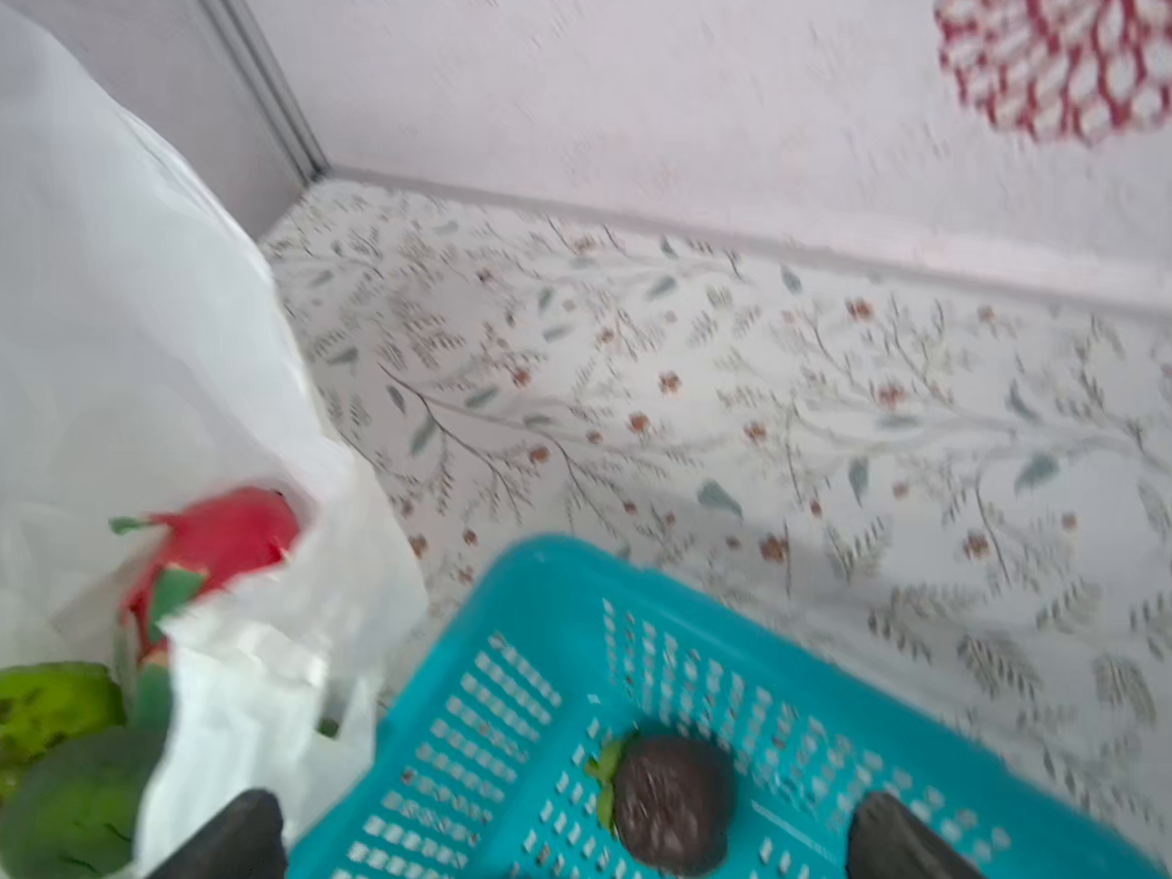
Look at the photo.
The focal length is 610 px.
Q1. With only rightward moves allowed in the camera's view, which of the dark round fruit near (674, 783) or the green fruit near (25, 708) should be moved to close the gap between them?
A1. The green fruit.

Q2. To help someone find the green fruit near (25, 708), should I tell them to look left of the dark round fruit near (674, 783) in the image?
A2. Yes.

